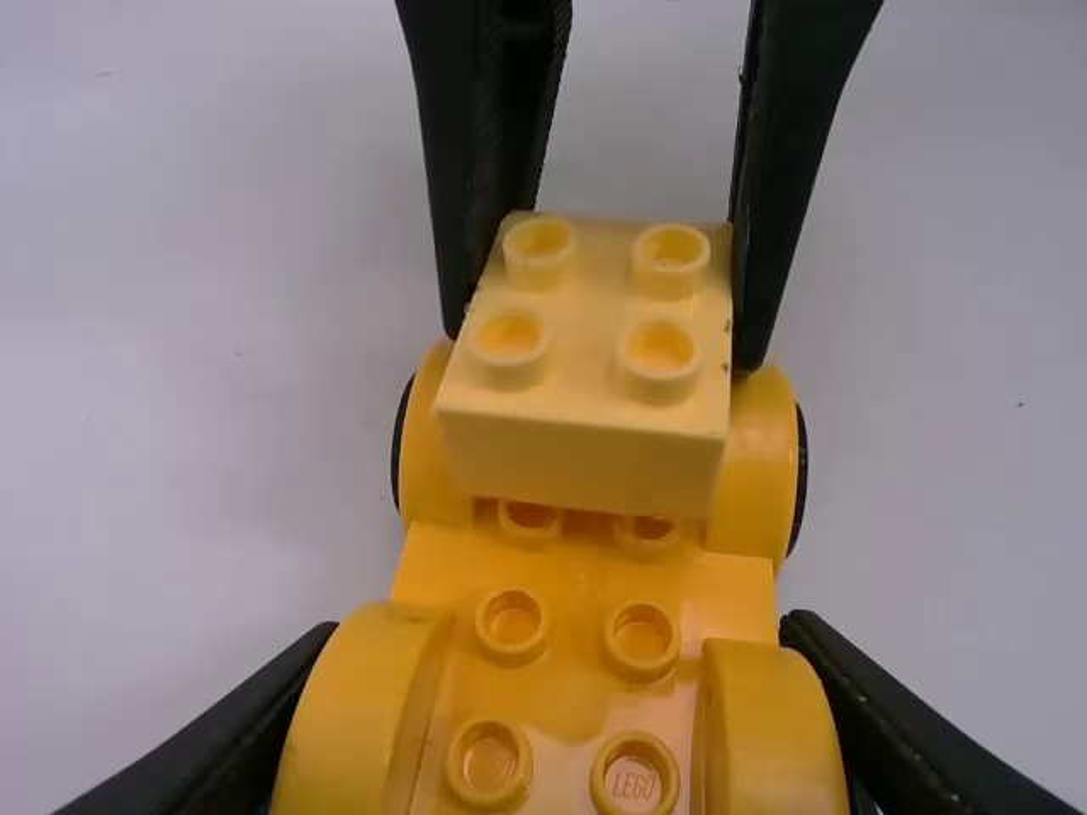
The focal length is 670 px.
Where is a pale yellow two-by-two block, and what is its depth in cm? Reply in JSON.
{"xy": [581, 433], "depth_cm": 7.4}
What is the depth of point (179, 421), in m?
0.131
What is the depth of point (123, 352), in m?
0.143
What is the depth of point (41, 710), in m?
0.098
